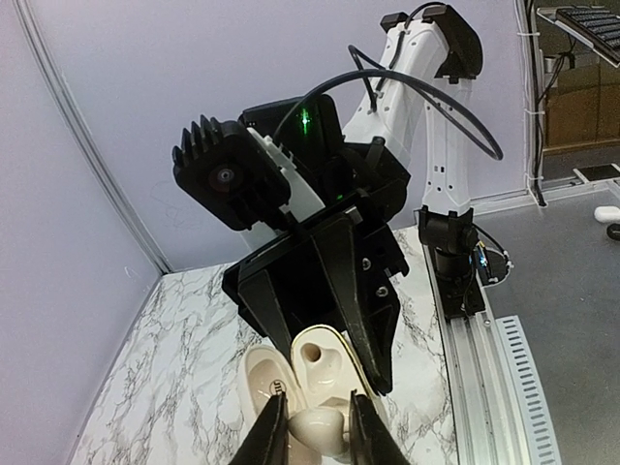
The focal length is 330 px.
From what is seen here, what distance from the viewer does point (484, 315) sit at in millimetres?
460

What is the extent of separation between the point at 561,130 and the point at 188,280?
2645 millimetres

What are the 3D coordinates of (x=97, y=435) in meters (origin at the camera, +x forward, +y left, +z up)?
(0.475, 0.441, -0.395)

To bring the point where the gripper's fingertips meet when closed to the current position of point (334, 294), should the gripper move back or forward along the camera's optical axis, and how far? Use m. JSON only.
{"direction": "forward", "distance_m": 0.047}

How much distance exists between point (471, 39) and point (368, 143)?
0.716 ft

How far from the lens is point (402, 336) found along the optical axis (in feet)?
1.587

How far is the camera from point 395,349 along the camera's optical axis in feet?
1.542

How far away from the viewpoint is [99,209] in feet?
2.371

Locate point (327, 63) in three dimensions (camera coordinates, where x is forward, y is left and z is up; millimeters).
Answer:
(565, -23, 335)

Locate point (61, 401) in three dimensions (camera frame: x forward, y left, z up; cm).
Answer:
(49.2, 54.3, -34.6)

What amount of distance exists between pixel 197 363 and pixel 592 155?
2.820 meters

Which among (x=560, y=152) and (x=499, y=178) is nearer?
(x=499, y=178)

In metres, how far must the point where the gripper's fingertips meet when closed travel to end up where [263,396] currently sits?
0.023

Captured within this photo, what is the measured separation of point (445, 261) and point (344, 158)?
322 millimetres

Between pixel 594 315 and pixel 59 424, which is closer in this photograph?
pixel 594 315

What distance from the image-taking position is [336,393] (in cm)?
10.4

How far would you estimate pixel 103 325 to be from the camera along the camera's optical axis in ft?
2.188

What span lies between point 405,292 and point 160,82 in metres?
0.660

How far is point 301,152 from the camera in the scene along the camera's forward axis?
0.228 m

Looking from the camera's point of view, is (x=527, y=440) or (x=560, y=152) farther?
(x=560, y=152)

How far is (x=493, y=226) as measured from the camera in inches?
23.84

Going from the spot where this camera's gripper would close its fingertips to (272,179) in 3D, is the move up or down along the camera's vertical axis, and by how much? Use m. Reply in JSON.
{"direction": "up", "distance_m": 0.080}

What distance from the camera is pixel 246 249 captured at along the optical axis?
858 mm

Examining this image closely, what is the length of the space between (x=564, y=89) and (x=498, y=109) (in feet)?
6.660

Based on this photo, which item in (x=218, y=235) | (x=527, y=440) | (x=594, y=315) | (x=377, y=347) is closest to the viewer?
(x=377, y=347)

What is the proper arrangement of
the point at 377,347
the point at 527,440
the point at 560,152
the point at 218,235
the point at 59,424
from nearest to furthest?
the point at 377,347, the point at 527,440, the point at 59,424, the point at 218,235, the point at 560,152

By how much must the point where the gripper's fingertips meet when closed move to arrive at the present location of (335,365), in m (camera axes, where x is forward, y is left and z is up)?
(0.018, -0.006, 0.008)
